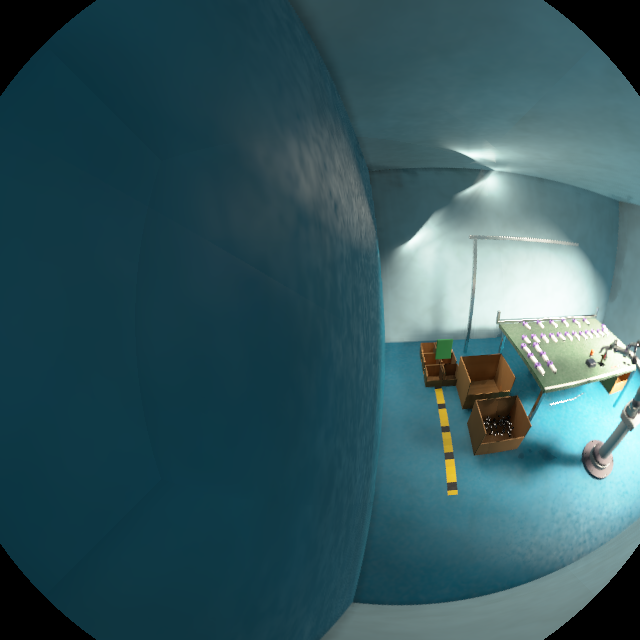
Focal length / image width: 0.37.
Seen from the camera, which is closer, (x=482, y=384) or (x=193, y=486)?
(x=193, y=486)

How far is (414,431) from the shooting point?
7.484 feet

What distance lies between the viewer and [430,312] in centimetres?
355.3

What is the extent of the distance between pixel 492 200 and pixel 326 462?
12.688ft

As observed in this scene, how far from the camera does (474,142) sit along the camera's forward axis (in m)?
1.213

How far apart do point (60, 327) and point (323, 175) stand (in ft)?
1.222

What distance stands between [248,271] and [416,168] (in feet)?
11.568

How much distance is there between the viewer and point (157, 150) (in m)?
0.062

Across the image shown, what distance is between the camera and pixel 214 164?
9.8cm

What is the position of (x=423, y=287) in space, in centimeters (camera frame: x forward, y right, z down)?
(340.2, 161.2, -50.6)

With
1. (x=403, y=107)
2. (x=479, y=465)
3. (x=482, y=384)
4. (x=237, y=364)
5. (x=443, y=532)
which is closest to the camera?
(x=237, y=364)

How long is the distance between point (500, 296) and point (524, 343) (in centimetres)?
142.4

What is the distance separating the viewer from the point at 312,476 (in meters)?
0.223

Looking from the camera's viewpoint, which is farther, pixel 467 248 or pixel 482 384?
pixel 467 248

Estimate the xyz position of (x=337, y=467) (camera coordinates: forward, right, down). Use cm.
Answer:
(33.8, 2.9, 24.6)

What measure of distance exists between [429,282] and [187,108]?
3744 millimetres

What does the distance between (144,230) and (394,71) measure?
3.274 feet

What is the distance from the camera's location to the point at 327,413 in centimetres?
29.0

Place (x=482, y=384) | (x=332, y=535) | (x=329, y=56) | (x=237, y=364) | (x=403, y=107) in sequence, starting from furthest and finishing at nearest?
(x=482, y=384) → (x=403, y=107) → (x=329, y=56) → (x=332, y=535) → (x=237, y=364)

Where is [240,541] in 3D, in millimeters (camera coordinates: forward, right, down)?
(93, -49, 137)

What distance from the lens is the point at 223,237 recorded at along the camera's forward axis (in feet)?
0.365

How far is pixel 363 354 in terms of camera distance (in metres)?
0.691

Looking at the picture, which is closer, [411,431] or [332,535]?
[332,535]
